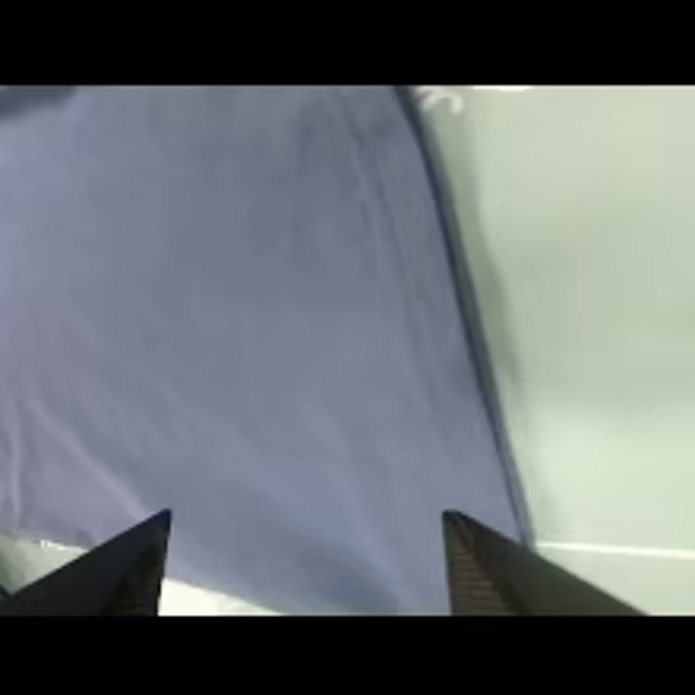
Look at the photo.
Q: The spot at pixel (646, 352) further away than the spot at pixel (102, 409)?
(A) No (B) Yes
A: (A)
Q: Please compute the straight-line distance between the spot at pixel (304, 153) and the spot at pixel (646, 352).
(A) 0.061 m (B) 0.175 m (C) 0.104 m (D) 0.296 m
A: (C)
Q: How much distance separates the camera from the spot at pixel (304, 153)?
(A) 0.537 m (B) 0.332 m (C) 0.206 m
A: (C)
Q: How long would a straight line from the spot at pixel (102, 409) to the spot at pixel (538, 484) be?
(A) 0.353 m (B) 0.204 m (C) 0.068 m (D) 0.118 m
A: (B)
